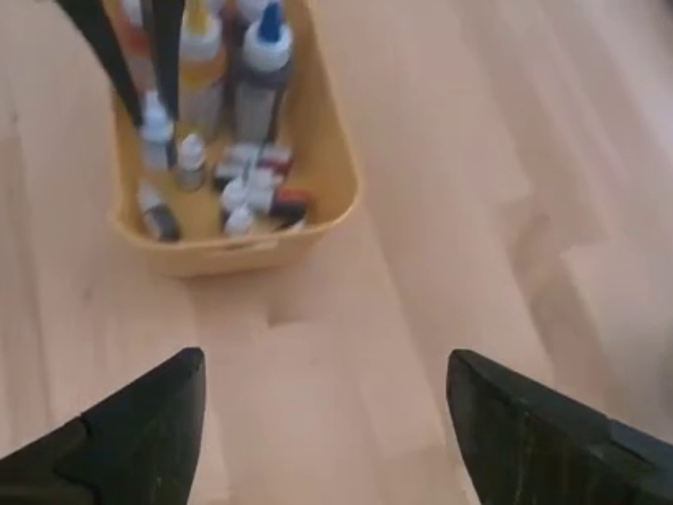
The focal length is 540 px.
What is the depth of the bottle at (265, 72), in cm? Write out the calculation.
Physical span ~ 2.9 cm
Endpoints: (241, 67), (288, 78)
Apparent span = sqrt((288 - 241)**2 + (78 - 67)**2) = 48 px
Depth = focal length * physical span / apparent span = 540 * 2.9 / 48 = 32.6 cm
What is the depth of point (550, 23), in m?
0.492
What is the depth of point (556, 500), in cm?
7.1
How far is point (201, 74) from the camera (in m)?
0.328
